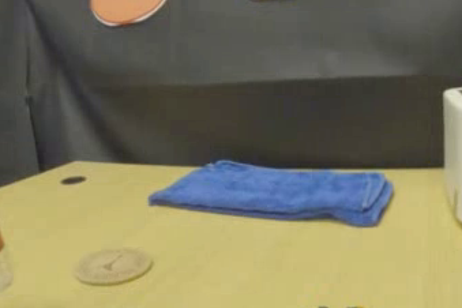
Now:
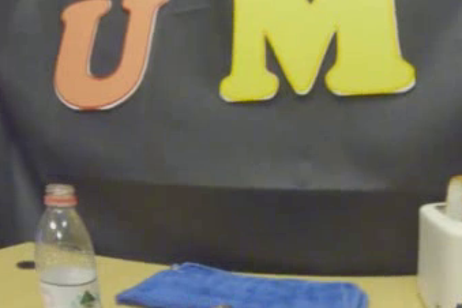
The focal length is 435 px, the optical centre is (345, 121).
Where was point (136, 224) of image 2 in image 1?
[178, 132]
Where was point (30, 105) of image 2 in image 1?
[69, 30]
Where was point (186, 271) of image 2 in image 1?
[218, 169]
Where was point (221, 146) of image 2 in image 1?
[249, 43]
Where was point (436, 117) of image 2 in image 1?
[458, 1]
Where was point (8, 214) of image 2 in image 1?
[57, 136]
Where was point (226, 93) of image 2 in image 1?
out of view
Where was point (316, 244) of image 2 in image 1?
[346, 137]
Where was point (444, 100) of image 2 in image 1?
out of view
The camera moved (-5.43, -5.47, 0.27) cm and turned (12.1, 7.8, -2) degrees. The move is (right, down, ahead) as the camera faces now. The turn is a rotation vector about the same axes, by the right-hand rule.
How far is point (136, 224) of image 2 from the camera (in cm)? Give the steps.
Same point in image 1: (178, 132)
Lens distortion: too large to triangulate
Depth ~ 78.2 cm
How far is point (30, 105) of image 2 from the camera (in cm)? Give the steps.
Same point in image 1: (69, 30)
Lens distortion: too large to triangulate
Depth ~ 84.9 cm
